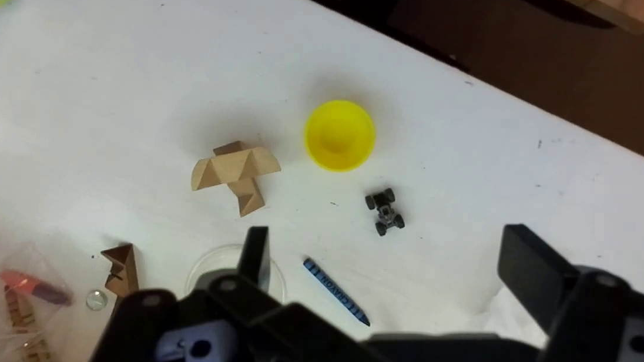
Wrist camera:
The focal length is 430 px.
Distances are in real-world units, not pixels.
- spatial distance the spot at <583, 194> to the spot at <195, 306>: 39.1cm
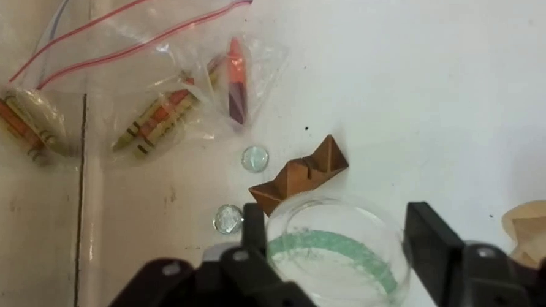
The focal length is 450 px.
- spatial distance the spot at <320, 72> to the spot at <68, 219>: 20.9cm
